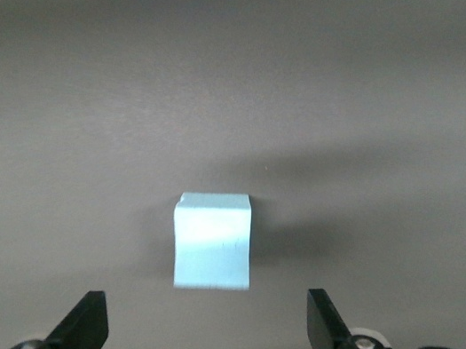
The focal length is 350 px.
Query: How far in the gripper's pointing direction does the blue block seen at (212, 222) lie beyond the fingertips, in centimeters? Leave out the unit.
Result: 9
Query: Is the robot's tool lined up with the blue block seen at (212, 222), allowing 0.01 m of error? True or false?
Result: false
